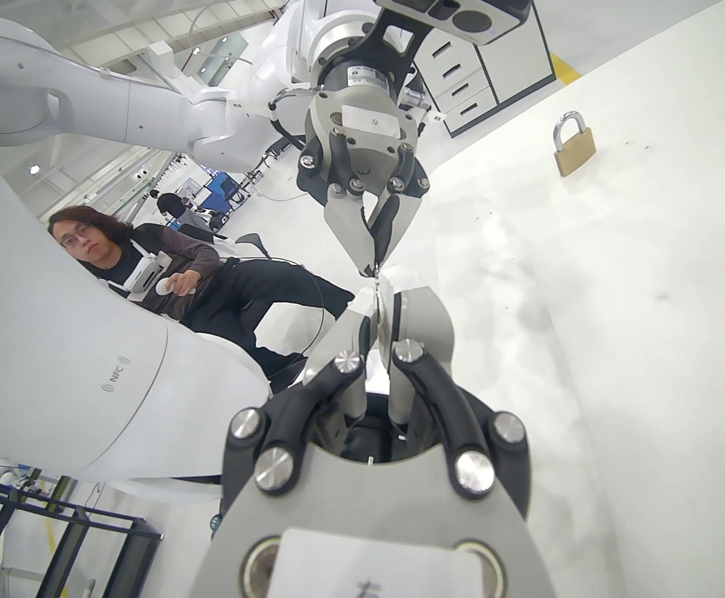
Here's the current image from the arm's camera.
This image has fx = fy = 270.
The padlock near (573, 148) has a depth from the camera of 286 millimetres.
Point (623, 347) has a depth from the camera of 183 millimetres.
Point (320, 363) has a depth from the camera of 86 millimetres.
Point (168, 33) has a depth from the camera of 4102 millimetres.
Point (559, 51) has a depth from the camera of 1865 millimetres.
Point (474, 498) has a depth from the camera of 52 millimetres.
